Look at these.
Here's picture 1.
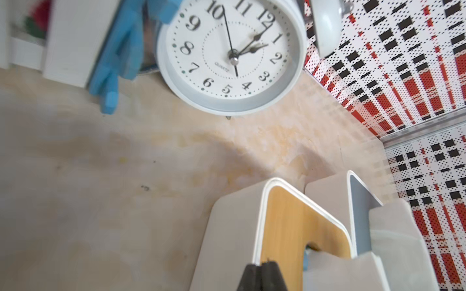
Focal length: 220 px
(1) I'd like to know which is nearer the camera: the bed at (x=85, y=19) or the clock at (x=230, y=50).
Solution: The bed.
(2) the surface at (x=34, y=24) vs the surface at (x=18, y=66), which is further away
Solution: The surface at (x=18, y=66).
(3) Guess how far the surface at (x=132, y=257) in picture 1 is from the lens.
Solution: 14 cm.
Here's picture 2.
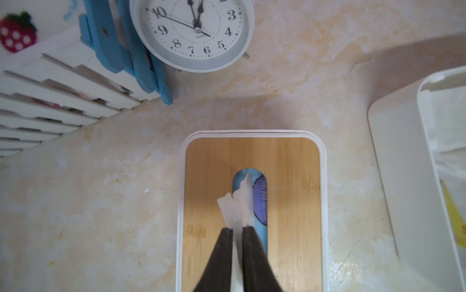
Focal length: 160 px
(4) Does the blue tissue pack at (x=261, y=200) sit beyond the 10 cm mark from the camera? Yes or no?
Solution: Yes.
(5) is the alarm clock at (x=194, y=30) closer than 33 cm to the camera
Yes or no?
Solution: Yes.
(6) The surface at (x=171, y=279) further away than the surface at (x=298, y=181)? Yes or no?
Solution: Yes.
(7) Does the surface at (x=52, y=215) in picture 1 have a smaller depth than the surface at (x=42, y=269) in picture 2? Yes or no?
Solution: Yes.
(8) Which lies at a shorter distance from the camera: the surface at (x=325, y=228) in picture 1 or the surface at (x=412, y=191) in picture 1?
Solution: The surface at (x=325, y=228) in picture 1.
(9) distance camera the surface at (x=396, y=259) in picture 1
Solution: 21 cm.
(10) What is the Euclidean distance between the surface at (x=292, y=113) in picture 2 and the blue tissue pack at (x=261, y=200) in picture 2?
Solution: 11 cm.
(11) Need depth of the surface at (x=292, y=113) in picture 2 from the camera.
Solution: 20 cm.
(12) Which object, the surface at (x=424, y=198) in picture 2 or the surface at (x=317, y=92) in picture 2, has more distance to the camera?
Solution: The surface at (x=317, y=92) in picture 2.
